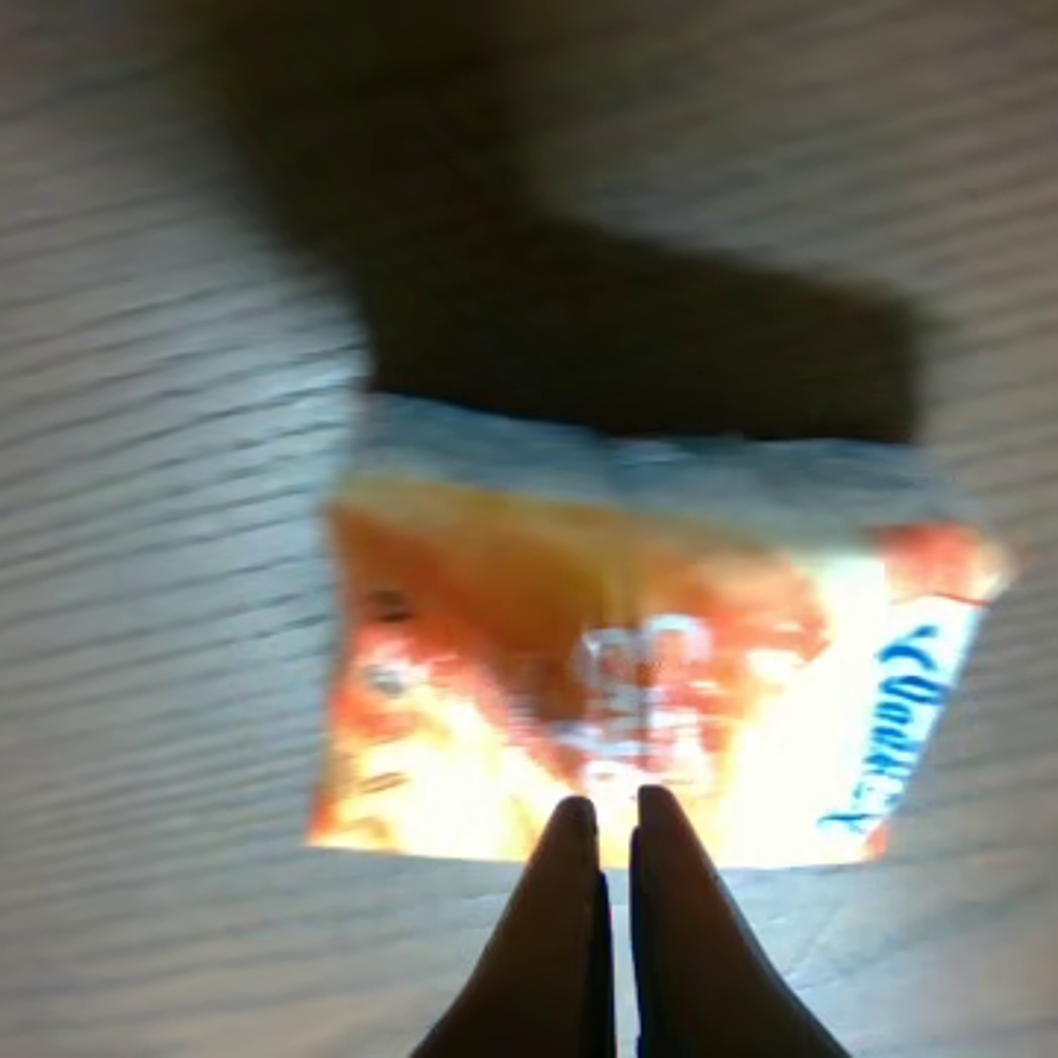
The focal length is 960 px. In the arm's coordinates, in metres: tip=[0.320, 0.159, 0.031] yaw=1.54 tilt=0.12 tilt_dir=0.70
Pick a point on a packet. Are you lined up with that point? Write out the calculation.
Packet: at (650, 612)
Where the gripper would land: (583, 783)
Offset right in the picture ≈ 0.007 m
Offset up in the picture ≈ 0.021 m
Picture right, in the arm's axes = (cos(yaw), sin(yaw)) = (cos(1.54), sin(1.54)) = (0.031, 1.000)
Picture up, in the arm's axes = (-sin(yaw), cos(yaw)) = (-1.000, 0.031)
Move = offset right × picture right + offset up × picture up = 0.007 × (0.031, 1.000) + 0.021 × (-1.000, 0.031) = (-0.021, 0.008) m
Target = tip + move = (0.320, 0.159) + (-0.021, 0.008) = (0.299, 0.167) m
Length of the move = √((-0.021)² + 0.008²) = 0.022 m
Lined up (within 0.02 m)? 0.022 ≥ 0.02, so no
